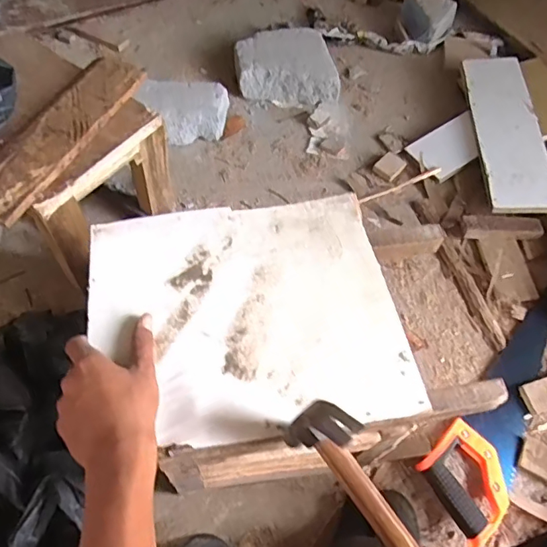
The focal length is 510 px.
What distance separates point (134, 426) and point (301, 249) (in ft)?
0.847

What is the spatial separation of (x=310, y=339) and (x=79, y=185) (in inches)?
14.86

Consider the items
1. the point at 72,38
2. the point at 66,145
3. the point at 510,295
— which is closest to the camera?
the point at 66,145

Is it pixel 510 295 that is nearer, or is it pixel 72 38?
pixel 510 295

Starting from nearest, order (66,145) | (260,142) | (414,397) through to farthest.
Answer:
(414,397) → (66,145) → (260,142)

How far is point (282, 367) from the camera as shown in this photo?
48.9cm

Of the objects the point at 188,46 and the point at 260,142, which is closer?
the point at 260,142

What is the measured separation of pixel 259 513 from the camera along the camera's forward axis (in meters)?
0.666

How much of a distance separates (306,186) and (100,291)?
0.530m

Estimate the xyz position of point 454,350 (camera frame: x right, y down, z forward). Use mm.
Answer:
(285, 122, 796)

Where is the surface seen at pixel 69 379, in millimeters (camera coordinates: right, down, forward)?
(-175, 91, 434)

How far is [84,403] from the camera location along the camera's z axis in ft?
1.381

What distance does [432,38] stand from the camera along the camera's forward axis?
3.822 ft

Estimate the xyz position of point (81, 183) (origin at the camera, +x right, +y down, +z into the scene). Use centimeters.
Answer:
(-25.2, -11.8, 66.4)

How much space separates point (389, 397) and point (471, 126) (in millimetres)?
712

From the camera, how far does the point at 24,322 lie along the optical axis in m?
0.615

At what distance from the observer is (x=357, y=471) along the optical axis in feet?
1.293

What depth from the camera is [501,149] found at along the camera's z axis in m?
0.950

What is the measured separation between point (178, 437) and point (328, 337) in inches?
6.82

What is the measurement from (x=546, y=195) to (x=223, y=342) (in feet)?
2.296

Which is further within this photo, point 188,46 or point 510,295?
point 188,46

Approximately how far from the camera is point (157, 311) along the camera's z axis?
51.2cm

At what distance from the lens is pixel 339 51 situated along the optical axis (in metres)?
1.155
